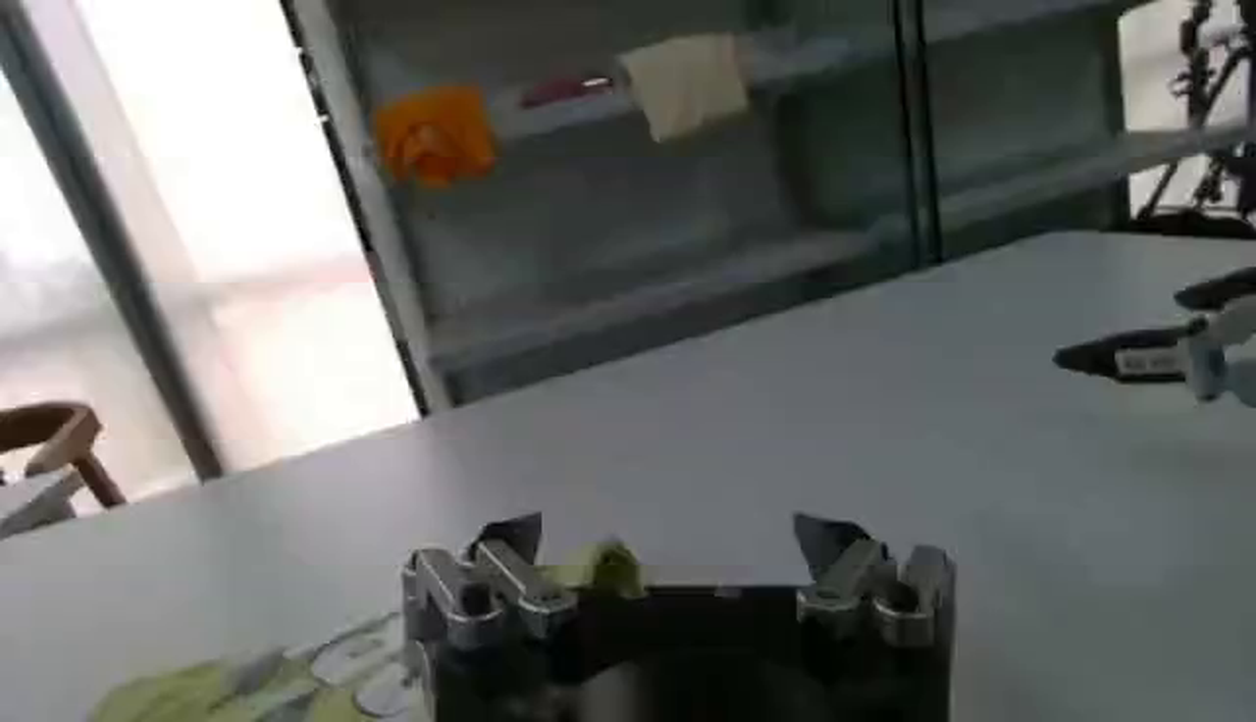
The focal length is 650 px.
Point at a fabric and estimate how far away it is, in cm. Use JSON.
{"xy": [681, 71], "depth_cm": 113.3}
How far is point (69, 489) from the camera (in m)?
0.733
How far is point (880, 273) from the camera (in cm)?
136.9
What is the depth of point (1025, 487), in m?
0.323
